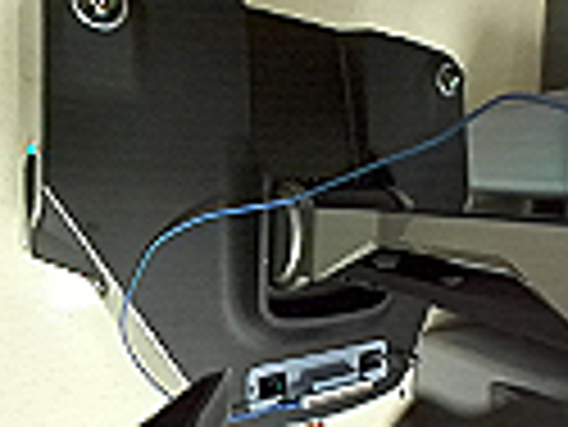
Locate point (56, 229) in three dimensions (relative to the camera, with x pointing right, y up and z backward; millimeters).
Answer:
(-230, -16, -418)

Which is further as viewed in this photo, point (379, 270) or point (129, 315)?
point (129, 315)

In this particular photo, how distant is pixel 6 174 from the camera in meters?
0.647

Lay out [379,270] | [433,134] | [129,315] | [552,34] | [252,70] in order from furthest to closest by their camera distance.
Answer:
1. [552,34]
2. [433,134]
3. [252,70]
4. [129,315]
5. [379,270]

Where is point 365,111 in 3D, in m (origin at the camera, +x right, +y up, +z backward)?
(0.123, 0.154, -0.618)

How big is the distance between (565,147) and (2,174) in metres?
1.039

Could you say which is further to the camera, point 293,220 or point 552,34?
point 552,34

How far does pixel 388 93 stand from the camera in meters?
0.643

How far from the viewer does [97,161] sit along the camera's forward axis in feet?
1.426

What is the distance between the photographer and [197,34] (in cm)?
49.1

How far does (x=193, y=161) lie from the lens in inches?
18.69

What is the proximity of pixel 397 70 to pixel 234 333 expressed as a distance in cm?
47.3

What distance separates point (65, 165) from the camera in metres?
0.421

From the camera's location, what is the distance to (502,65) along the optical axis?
121.9 cm

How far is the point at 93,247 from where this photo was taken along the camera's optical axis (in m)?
0.422

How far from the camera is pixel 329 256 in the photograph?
0.416 m

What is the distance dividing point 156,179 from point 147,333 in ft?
0.548

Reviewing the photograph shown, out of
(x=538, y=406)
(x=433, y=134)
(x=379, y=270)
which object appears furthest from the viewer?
(x=433, y=134)

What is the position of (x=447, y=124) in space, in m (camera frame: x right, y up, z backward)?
(0.278, 0.151, -0.699)

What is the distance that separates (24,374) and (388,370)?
23.47 inches

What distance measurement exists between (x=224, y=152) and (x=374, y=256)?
0.220 m

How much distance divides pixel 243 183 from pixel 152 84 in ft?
0.498

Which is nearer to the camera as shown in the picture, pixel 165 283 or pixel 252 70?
pixel 165 283
